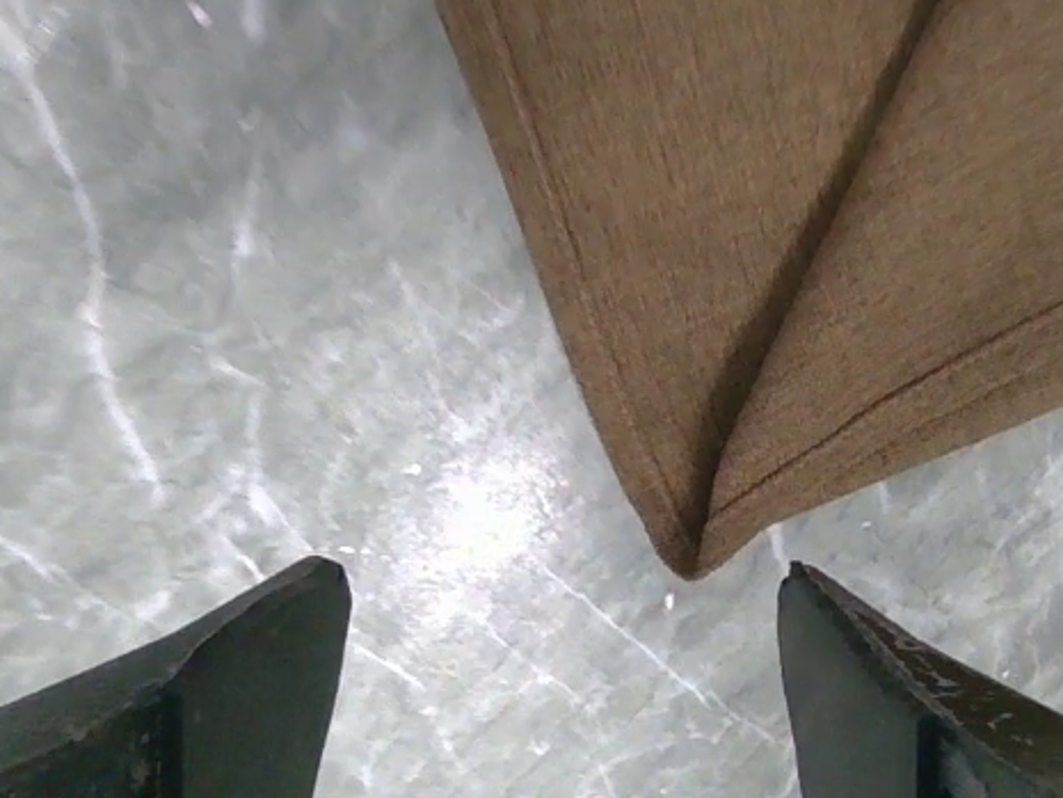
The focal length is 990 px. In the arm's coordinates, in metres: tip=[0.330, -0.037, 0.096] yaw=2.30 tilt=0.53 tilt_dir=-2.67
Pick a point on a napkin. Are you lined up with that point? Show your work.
Napkin: pixel (1004, 181)
Where the gripper would land: (518, 397)
Error right in the image ≈ 0.108 m
Error up in the image ≈ 0.050 m
Image right, in the arm's axes = (cos(yaw), sin(yaw)) = (cos(2.30), sin(2.30)) = (-0.666, 0.746)
Image up, in the arm's axes = (-sin(yaw), cos(yaw)) = (-0.746, -0.666)
Move = error right × image right + error up × image up = 0.108 × (-0.666, 0.746) + 0.050 × (-0.746, -0.666) = (-0.109, 0.047) m
Target = tip + move = (0.330, -0.037) + (-0.109, 0.047) = (0.221, 0.010) m
Distance to move = √((-0.109)² + 0.047²) = 0.119 m
Lined up (within 0.02 m)? 0.119 ≥ 0.02, so no
